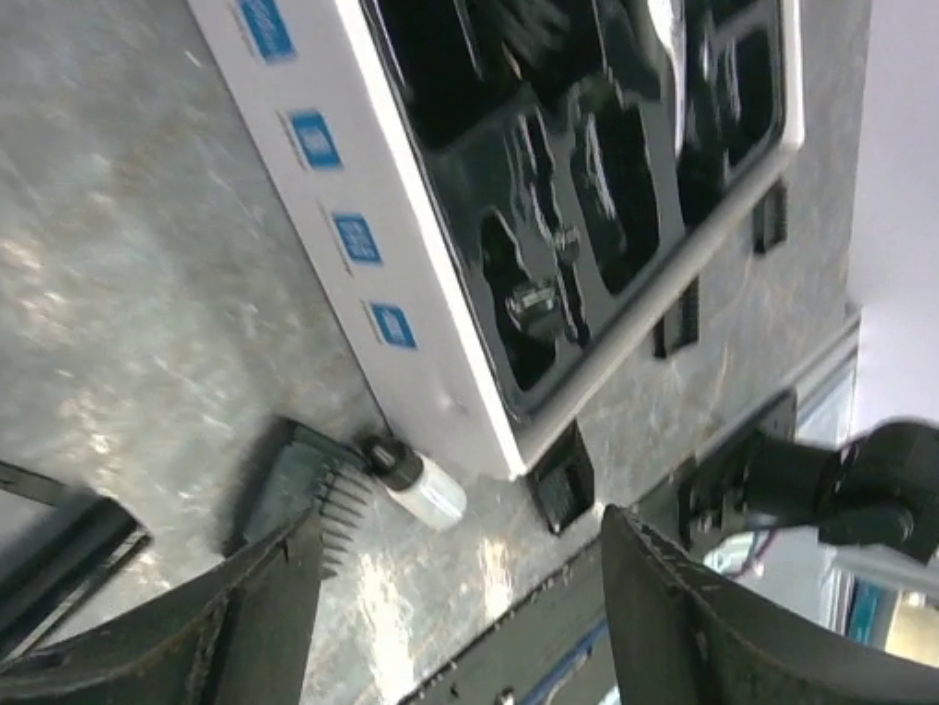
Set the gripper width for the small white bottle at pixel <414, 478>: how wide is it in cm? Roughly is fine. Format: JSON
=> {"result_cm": 2}
